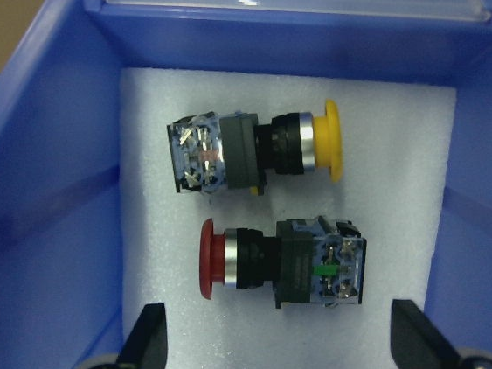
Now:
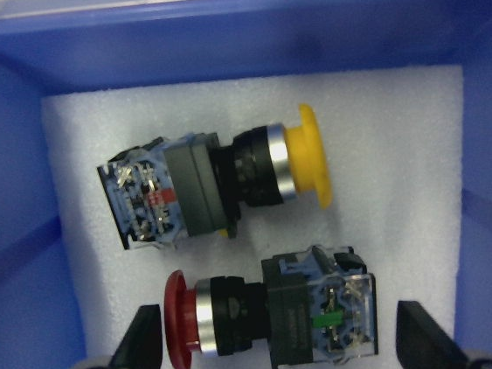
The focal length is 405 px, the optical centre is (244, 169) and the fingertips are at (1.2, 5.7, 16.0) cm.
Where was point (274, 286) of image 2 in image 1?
[287, 238]
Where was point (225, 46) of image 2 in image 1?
[276, 48]
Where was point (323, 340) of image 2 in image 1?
[320, 286]
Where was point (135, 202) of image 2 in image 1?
[192, 156]
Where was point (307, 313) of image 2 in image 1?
[310, 262]
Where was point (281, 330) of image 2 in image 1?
[288, 272]
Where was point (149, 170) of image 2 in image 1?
[206, 133]
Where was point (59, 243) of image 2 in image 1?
[116, 188]
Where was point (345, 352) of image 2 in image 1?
[335, 299]
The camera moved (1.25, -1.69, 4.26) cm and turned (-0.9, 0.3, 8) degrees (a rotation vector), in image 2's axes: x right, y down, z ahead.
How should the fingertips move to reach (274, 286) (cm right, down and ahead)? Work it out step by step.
Match in image 1: (287, 238)
Lens distortion: small
Without the rotation = (287, 238) rotated by (0.9, -0.3, -8) degrees = (293, 225)
Disparity in y = 225 - 286 = -61 px
Pixels from centre = 225 - 169 = 56 px
Depth = (focal length * move down - pixels from centre * move ahead) / disparity = (405 * (-1.69) - 56 * 4.26) / (-61) = (-684.45 - 238.56) / (-61) = -923.01 / (-61) = 15.1 cm
Right of the camera = (x - centre x) * depth / focal length = (274 - 244) * 15.1 / 405 = 1.1 cm
Down from the camera = (y - centre y) * depth / focal length = (286 - 169) * 15.1 / 405 = 4.4 cm
Offset = (right, down, depth) - fingertips = (1.1, 4.4, 15.1) - (1.2, 5.7, 16.0) = (-0.1, -1.3, -0.9) cm
Between the fingers? maybe
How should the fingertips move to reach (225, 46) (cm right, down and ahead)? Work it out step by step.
Match in image 1: (276, 48)
Lens distortion: small
Without the rotation = (276, 48) rotated by (0.9, -0.3, -8) degrees = (256, 38)
Disparity in x = 256 - 225 = 31 px
Pixels from centre = 256 - 244 = 12 px
Depth = (focal length * move right - pixels from centre * move ahead) / disparity = (405 * 1.25 - 12 * 4.26) / 31 = (506.25 - 51.12) / 31 = 455.13 / 31 = 14.7 cm
Right of the camera = (x - centre x) * depth / focal length = (225 - 244) * 14.7 / 405 = -0.7 cm
Down from the camera = (y - centre y) * depth / focal length = (46 - 169) * 14.7 / 405 = -4.5 cm
Offset = (right, down, depth) - fingertips = (-0.7, -4.5, 14.7) - (1.2, 5.7, 16.0) = (-1.9, -10.2, -1.3) cm
Between the fingers? no
